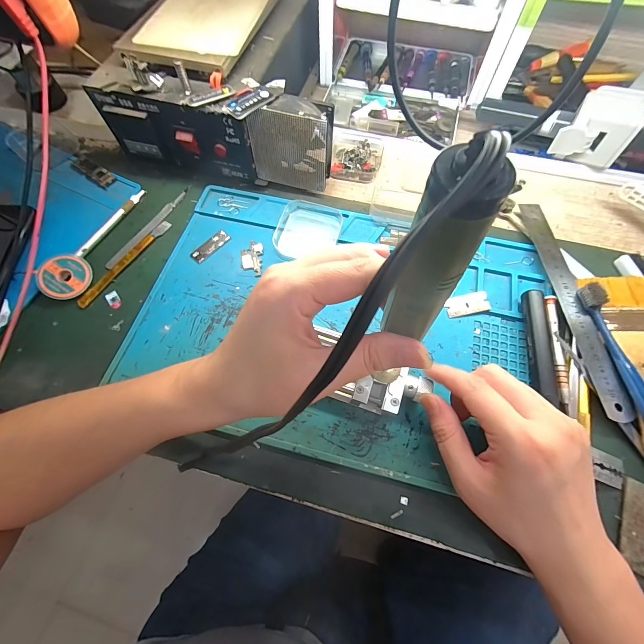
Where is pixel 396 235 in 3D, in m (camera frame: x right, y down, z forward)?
(0.079, -0.092, 0.325)

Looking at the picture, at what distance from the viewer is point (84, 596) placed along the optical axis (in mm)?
816

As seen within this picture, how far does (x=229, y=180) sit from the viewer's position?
346mm

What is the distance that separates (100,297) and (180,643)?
37.7 centimetres

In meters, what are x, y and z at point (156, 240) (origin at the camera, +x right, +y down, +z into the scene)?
(-0.174, -0.086, 0.322)

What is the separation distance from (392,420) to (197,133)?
326 millimetres

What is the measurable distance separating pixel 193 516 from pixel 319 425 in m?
0.934

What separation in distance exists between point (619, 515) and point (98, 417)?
35.9 centimetres

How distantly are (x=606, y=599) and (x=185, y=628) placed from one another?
1.400 ft

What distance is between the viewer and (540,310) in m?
0.267

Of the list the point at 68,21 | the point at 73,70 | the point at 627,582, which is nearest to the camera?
the point at 627,582

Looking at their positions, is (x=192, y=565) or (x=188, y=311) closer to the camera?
(x=188, y=311)

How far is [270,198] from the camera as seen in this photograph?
34.2 cm

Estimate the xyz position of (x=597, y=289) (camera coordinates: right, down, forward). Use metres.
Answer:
(0.242, -0.029, 0.268)

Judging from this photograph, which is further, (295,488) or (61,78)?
(61,78)

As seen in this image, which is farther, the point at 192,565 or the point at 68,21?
the point at 192,565

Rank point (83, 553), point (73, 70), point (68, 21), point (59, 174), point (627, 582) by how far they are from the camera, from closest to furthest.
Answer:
1. point (627, 582)
2. point (68, 21)
3. point (59, 174)
4. point (73, 70)
5. point (83, 553)

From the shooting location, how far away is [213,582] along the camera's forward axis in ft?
1.248

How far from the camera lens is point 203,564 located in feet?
1.330

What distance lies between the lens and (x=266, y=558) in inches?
15.59

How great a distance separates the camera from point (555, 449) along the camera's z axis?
6.81 inches

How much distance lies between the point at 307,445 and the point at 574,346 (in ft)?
0.800

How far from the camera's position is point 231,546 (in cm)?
40.1
